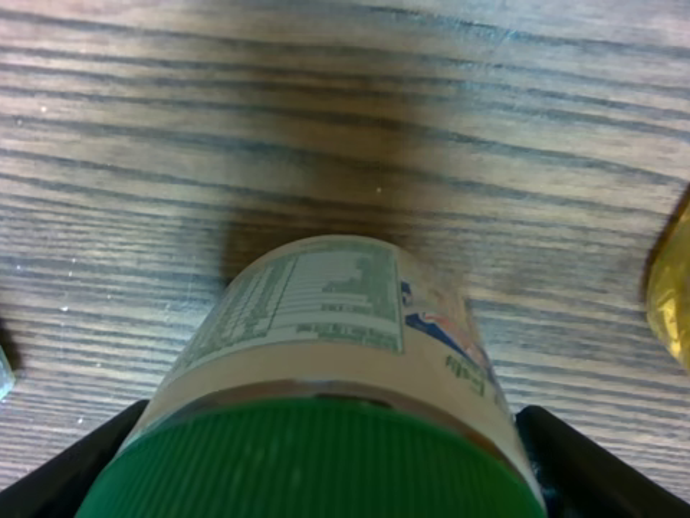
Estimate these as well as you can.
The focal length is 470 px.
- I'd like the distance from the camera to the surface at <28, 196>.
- About 4.4 inches from the camera.
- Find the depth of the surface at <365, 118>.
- The camera is 4.0 inches from the surface at <365, 118>.
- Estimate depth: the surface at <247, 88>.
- The surface at <247, 88> sits about 4.0 inches away.
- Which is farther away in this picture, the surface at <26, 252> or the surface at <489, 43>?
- Looks like the surface at <26, 252>.
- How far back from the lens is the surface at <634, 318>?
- 4.6 inches from the camera.
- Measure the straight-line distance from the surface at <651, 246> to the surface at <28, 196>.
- Close to 5.9 inches.
